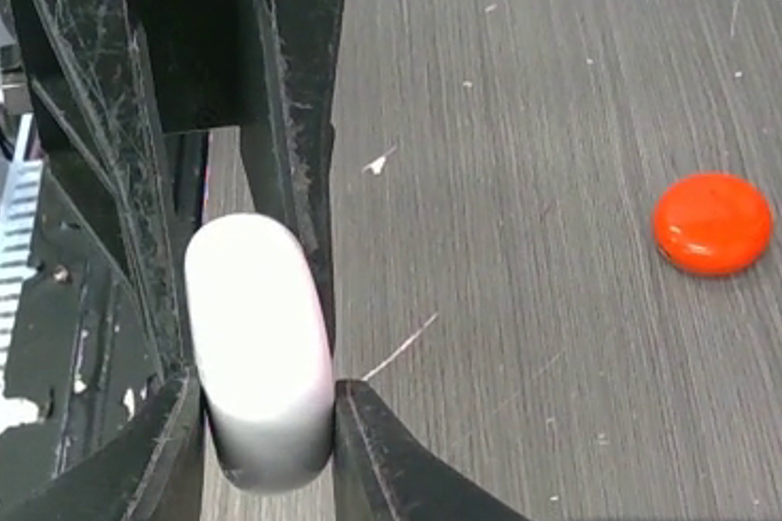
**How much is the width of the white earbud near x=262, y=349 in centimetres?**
About 2.0 cm

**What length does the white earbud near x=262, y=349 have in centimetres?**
About 4.5 cm

